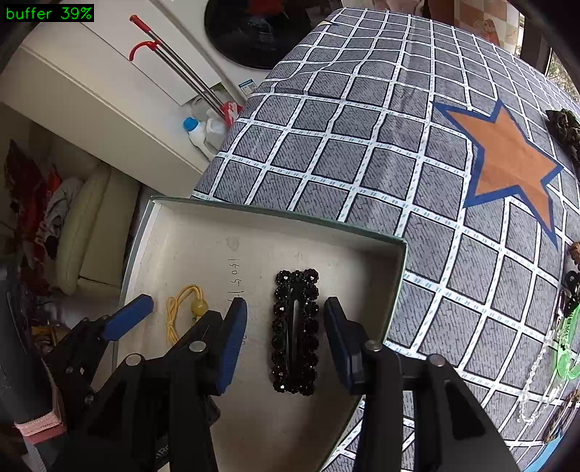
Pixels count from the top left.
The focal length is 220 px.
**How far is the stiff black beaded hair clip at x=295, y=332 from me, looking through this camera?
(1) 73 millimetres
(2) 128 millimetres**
(2) 128 millimetres

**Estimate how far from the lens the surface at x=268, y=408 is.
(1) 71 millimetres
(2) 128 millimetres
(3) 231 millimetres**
(2) 128 millimetres

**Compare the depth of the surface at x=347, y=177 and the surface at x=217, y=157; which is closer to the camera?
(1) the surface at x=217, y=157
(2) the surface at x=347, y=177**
(2) the surface at x=347, y=177

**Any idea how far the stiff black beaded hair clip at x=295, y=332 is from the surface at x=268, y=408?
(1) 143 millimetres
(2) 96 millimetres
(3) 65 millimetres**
(3) 65 millimetres

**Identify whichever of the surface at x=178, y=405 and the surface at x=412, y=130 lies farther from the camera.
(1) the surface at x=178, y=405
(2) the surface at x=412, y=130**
(2) the surface at x=412, y=130

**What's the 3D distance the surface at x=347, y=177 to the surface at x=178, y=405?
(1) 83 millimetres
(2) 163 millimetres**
(2) 163 millimetres

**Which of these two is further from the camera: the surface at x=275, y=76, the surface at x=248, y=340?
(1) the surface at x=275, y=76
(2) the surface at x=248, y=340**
(1) the surface at x=275, y=76

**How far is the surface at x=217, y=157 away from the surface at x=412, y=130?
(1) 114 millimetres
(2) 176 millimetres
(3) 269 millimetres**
(2) 176 millimetres

